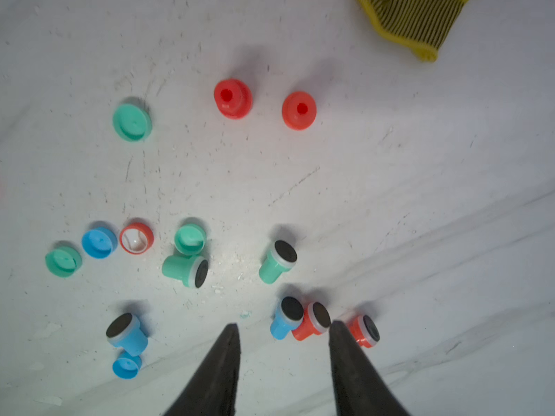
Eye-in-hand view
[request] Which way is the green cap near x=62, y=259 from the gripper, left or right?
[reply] Left, no doubt.
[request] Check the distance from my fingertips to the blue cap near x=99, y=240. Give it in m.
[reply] Around 0.205 metres, I'd say.
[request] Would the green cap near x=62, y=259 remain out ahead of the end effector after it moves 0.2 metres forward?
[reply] no
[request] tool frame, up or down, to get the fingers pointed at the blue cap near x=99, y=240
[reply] For pointing at the blue cap near x=99, y=240, the required vertical shift in the gripper's frame is down.
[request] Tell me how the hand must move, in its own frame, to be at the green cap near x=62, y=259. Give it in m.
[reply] Go 0.206 metres to the left, 0.054 metres down and 0.107 metres forward.
